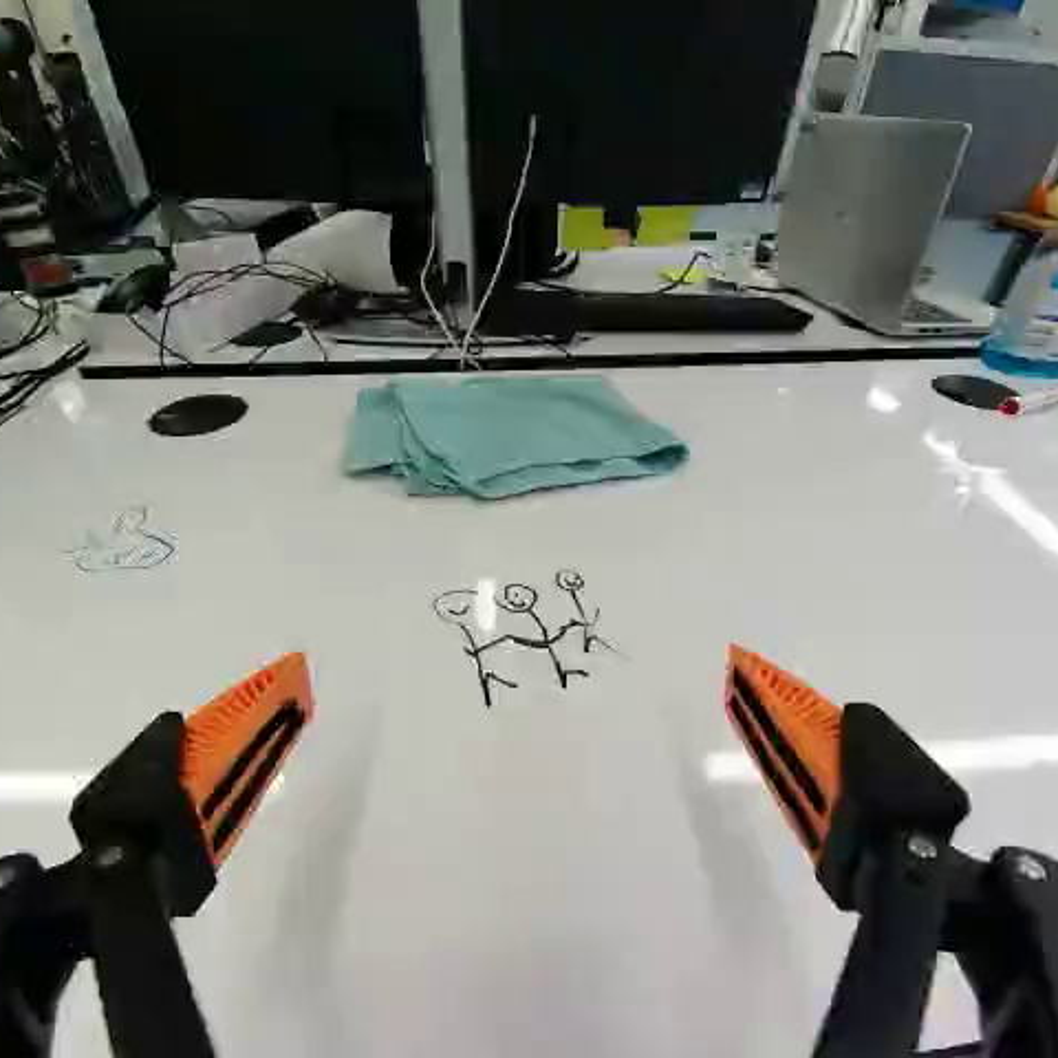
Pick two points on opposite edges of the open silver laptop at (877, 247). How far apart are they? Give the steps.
Actual size ~ 25.6 cm
Opposite edges: (877, 117), (877, 331)
Apparent size = 331 - 117 = 214 px
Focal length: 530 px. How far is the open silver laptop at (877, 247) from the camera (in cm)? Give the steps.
Distance = focal length * actual size / apparent size = 530 * 25.6 / 214 = 63.4 cm
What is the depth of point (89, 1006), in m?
0.17
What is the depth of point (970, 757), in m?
0.25
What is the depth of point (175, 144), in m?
0.58
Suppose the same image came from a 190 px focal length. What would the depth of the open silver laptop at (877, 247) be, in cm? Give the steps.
Distance = focal length * actual size / apparent size = 190 * 25.6 / 214 = 22.7 cm
